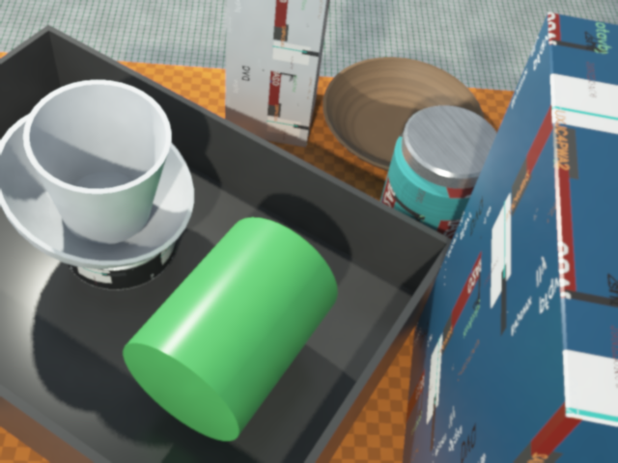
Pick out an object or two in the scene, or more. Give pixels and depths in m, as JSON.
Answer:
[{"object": "cup", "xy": [99, 155], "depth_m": 0.552}, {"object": "bowl", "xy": [386, 103], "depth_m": 0.723}, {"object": "mug", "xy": [233, 327], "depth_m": 0.440}, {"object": "jar", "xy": [437, 166], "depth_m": 0.527}]

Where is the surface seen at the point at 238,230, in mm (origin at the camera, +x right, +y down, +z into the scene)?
(-46, -1, 495)

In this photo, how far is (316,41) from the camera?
59.0cm

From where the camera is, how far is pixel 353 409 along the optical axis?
1.584 ft

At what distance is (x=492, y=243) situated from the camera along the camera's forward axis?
14.56 inches

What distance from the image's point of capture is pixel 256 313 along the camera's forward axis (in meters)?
0.450

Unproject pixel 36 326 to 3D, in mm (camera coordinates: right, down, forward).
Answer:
(-195, 68, 549)

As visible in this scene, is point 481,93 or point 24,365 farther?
point 481,93

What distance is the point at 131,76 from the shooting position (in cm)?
61.3

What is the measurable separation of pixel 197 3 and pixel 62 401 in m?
1.682

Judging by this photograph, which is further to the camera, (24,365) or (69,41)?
(69,41)

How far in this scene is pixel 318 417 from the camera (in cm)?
52.9

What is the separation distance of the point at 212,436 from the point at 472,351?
189 mm

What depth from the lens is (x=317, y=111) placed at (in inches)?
28.10

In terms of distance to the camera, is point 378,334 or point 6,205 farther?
point 378,334

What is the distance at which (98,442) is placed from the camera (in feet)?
1.652

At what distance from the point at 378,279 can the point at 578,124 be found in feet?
1.031

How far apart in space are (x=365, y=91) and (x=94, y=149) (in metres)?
0.280
